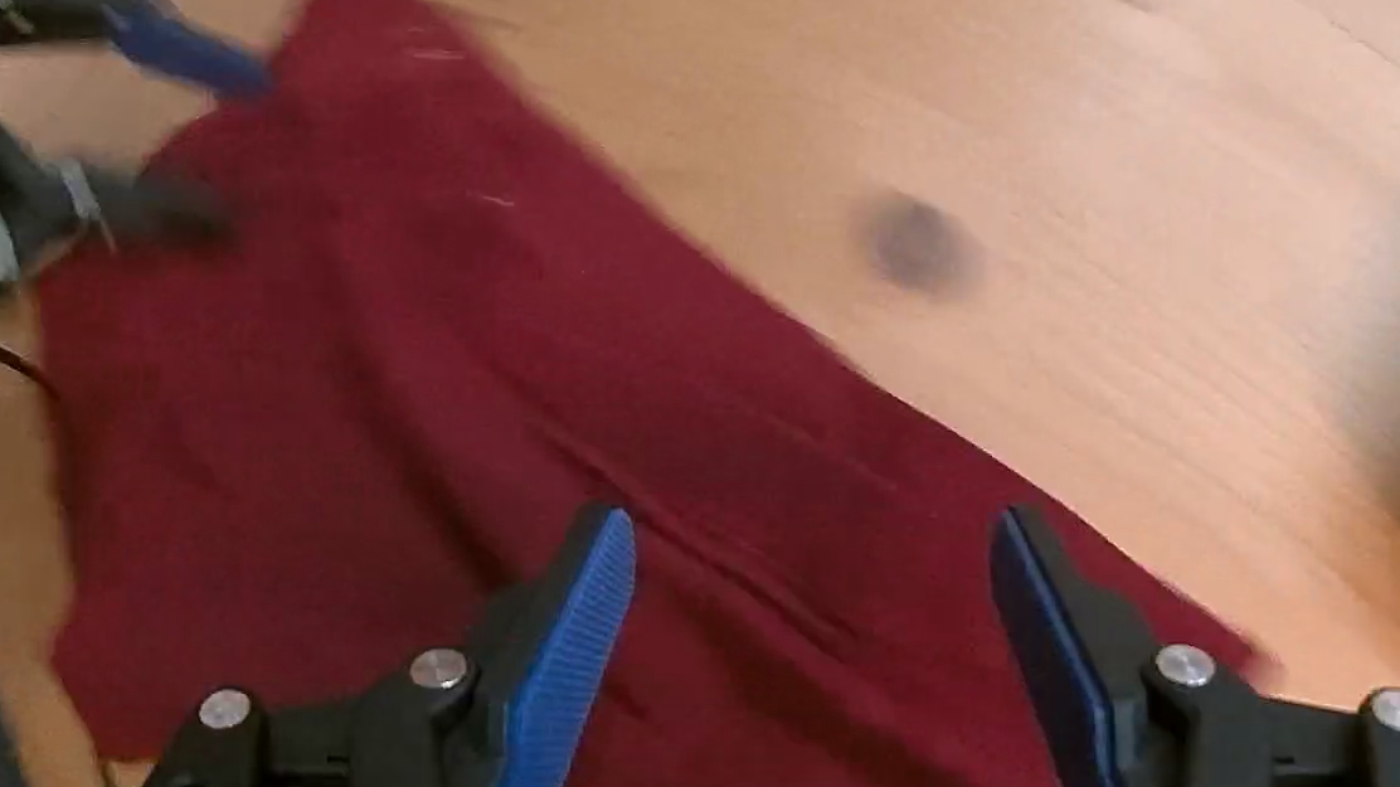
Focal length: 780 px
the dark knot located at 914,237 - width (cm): 3.4
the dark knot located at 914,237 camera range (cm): 21.1
